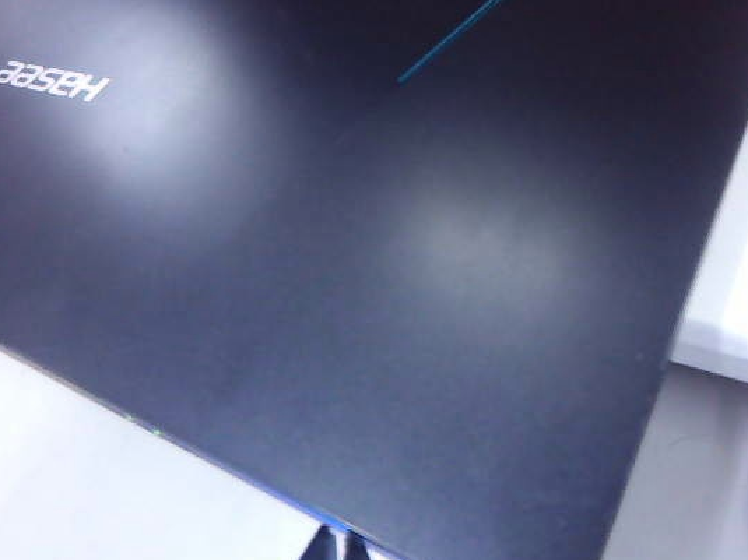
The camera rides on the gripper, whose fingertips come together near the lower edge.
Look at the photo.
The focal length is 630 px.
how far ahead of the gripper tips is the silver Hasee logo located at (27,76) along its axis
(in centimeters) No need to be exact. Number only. 13
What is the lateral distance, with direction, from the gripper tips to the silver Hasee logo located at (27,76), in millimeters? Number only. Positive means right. -105
